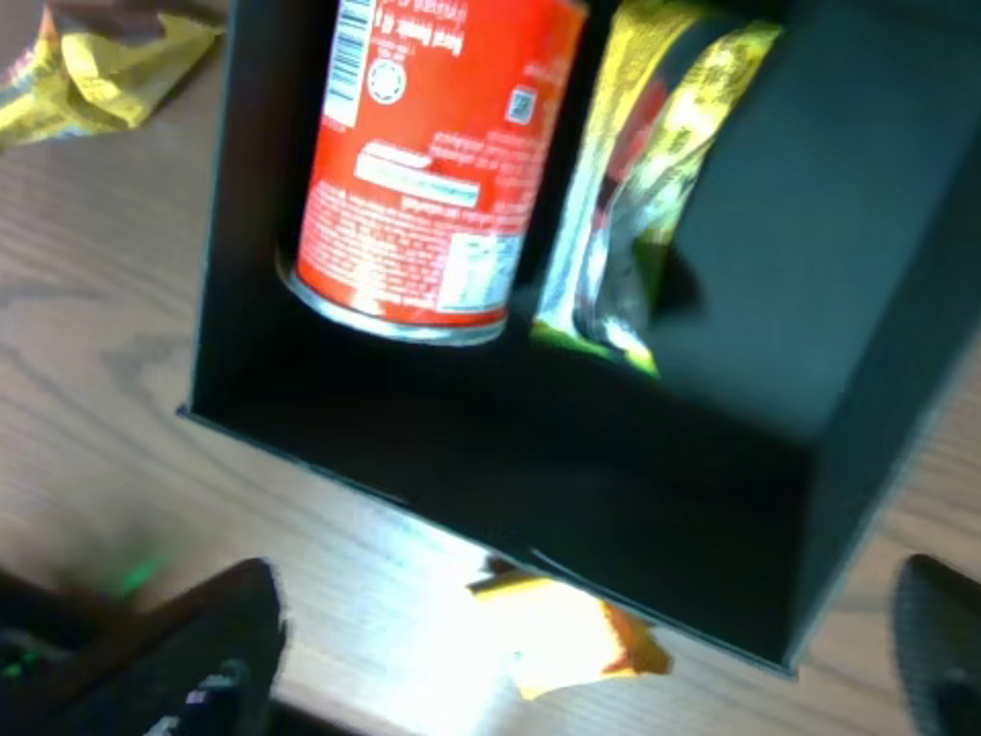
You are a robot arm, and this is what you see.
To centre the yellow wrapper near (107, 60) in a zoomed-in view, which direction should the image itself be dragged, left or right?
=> right
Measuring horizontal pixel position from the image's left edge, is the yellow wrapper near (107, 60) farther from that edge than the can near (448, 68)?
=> no
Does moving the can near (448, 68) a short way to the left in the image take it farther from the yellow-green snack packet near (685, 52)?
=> yes
